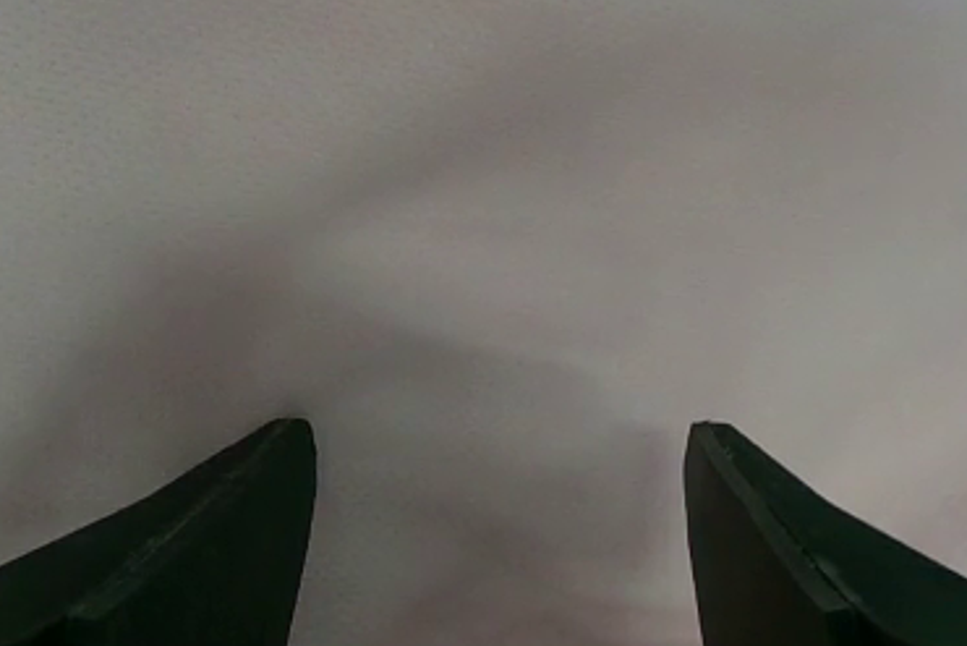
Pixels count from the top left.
lens-to-cloth at (171,98) distance ... 13 centimeters
end effector lateral offset to the cloth at (171,98) ... 4 centimeters to the left
